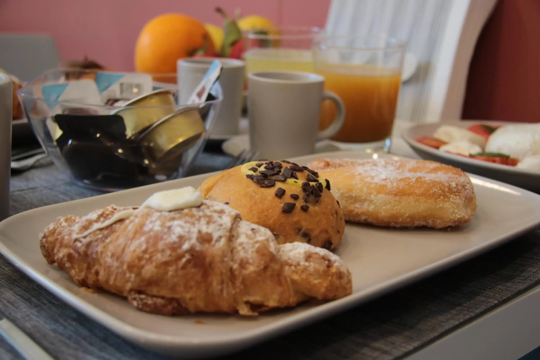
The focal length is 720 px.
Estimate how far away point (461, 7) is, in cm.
73.0
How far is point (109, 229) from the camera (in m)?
0.33
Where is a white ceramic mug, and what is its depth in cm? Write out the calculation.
Location: (288, 112)
Edges: (249, 119), (342, 105)
Size in the image = sqrt((342 - 249)^2 + (119 - 105)^2) = 94 px
Real size ≈ 7.3 cm
Distance from the camera = focal length * real size / size in the image = 720 * 7.3 / 94 = 55.9 cm
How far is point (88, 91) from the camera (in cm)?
52.4
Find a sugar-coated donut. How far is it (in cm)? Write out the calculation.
Location: (399, 192)
Edges: (310, 168), (476, 202)
Size in the image = sqrt((476 - 310)^2 + (202 - 168)^2) = 169 px
Real size ≈ 9.8 cm
Distance from the camera = focal length * real size / size in the image = 720 * 9.8 / 169 = 41.8 cm
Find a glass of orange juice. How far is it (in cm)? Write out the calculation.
Location: (360, 86)
Edges: (353, 36), (372, 149)
Size in the image = sqrt((372 - 353)^2 + (149 - 36)^2) = 115 px
Real size ≈ 10.1 cm
Distance from the camera = focal length * real size / size in the image = 720 * 10.1 / 115 = 63.2 cm
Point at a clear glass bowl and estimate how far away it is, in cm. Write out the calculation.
Location: (120, 133)
Edges: (31, 125), (207, 138)
Size in the image = sqrt((207 - 31)^2 + (138 - 125)^2) = 176 px
Real size ≈ 11.8 cm
Distance from the camera = focal length * real size / size in the image = 720 * 11.8 / 176 = 48.3 cm
